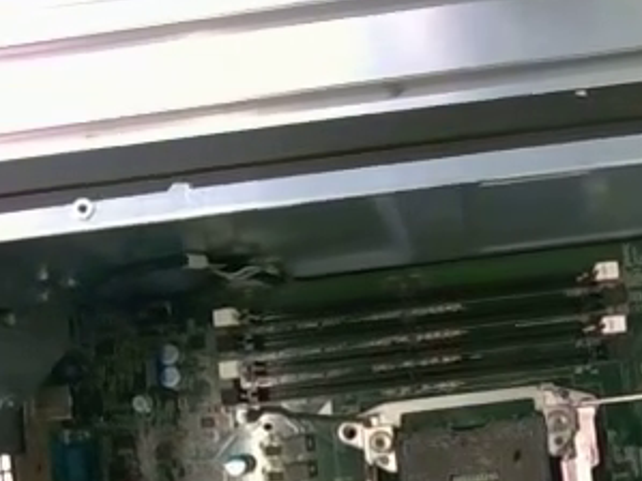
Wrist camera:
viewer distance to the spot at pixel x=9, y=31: 16.3 inches
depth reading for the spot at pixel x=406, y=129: 7.8 inches
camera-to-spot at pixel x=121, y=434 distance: 13.8 inches
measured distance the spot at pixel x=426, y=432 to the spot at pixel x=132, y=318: 5.0 inches
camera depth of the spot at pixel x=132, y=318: 14.0 inches
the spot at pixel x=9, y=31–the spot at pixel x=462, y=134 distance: 11.2 inches
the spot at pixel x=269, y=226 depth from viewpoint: 11.4 inches
